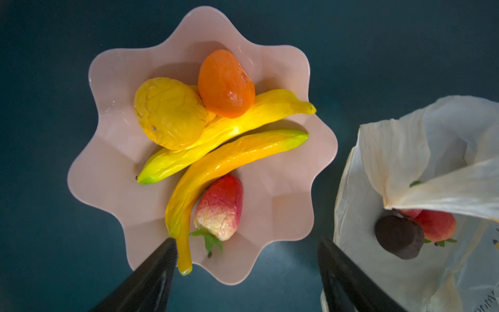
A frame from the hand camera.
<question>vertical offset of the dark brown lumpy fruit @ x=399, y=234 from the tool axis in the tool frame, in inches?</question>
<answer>The up/down move of the end effector in its own frame that lines it up with the dark brown lumpy fruit @ x=399, y=234 is 5.6 in down.</answer>
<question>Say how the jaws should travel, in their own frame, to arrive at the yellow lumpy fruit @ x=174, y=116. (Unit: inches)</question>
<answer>To get to the yellow lumpy fruit @ x=174, y=116: 2.4 in left, 1.9 in up and 3.1 in forward.</answer>
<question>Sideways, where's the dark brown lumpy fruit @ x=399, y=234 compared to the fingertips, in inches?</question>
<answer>For the dark brown lumpy fruit @ x=399, y=234: 9.4 in right.</answer>
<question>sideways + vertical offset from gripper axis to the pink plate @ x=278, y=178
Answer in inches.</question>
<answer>In the tool frame, pointing the fingers straight at the pink plate @ x=278, y=178 calls for a shift of 1.6 in right and 1.7 in down.</answer>
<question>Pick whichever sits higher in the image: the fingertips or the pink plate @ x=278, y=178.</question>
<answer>In the image, the pink plate @ x=278, y=178 appears higher than the fingertips.</answer>
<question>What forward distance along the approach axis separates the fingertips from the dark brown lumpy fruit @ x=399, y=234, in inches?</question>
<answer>That'd be 5.0 in.</answer>
